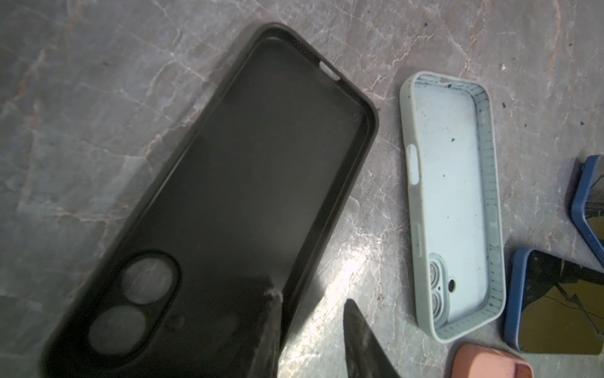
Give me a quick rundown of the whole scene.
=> Several phone cases are lying on a grey marbled surface, with a big black one on the left and a pale one to its right. At the right edge there are blue-edged items with dark, cracked-looking faces and part of a pinkish case. Dark gripper tips poke in at the bottom.
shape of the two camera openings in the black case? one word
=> Round
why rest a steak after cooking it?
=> So it keeps its juices
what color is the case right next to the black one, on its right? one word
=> White
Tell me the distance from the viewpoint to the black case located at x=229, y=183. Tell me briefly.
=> It's roughly 0.094 m from the lens.
